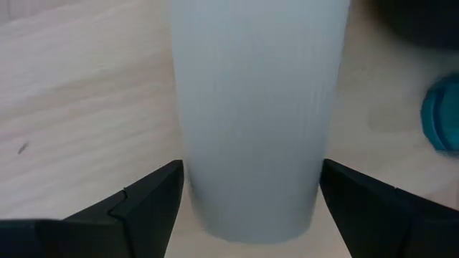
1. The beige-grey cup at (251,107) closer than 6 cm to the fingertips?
yep
